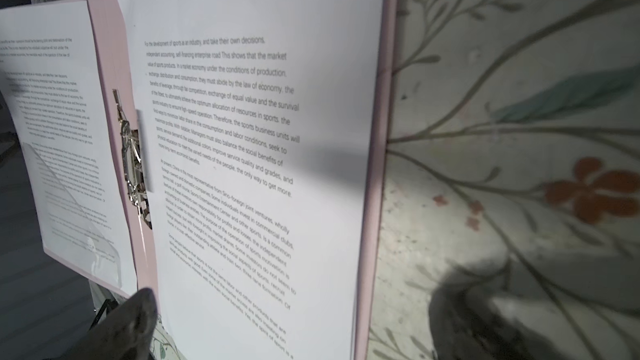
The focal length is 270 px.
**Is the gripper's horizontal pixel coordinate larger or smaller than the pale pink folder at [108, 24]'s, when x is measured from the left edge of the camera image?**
larger

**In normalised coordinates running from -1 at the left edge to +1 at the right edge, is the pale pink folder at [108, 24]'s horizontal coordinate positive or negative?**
negative

